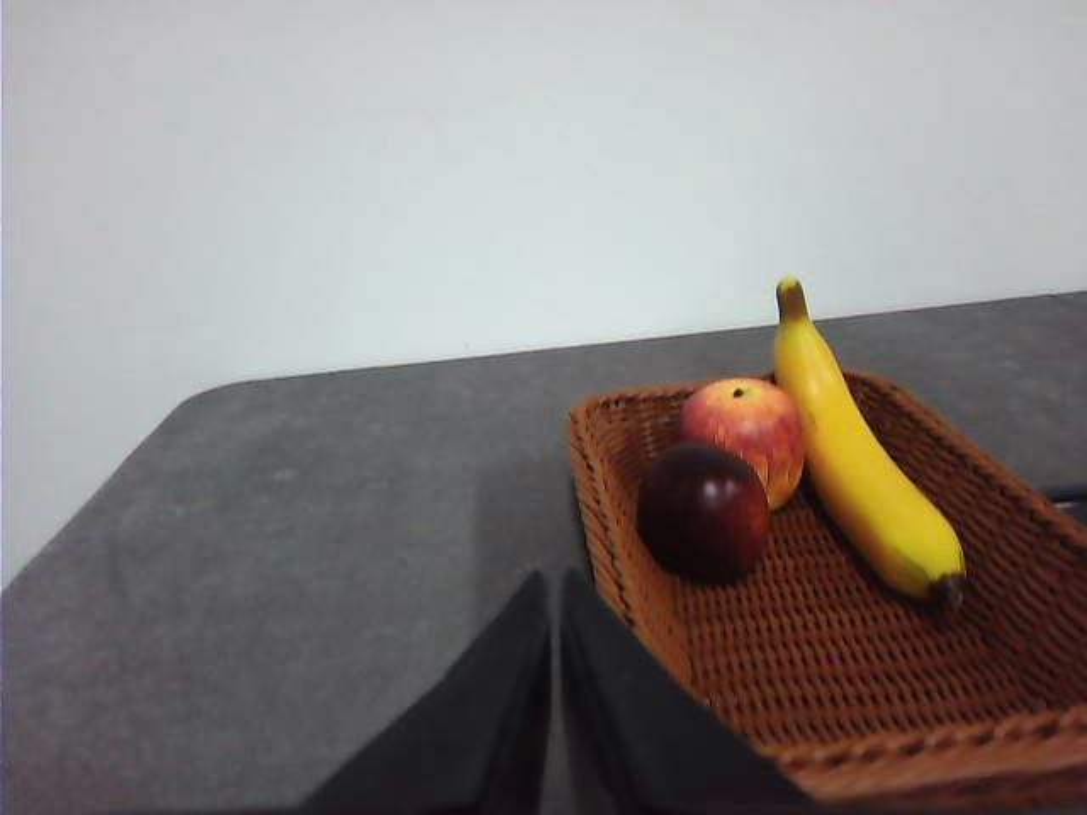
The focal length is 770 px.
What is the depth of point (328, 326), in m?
0.70
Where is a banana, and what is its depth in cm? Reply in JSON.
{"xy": [858, 459], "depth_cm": 39.0}
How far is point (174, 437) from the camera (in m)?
0.62
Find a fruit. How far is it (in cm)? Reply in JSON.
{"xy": [702, 508], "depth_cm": 35.1}
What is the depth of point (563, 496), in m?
0.48
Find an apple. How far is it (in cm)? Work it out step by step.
Location: (748, 433)
Edge pixels: (700, 388), (802, 469)
Apparent size = √((802 − 700)² + (469 − 388)²) = 130 px
Physical size ≈ 6.9 cm
Depth = focal length × physical size ÷ apparent size = 770 × 6.9 ÷ 130 = 40.9 cm
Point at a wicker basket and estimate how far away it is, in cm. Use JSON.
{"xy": [816, 678], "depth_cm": 31.4}
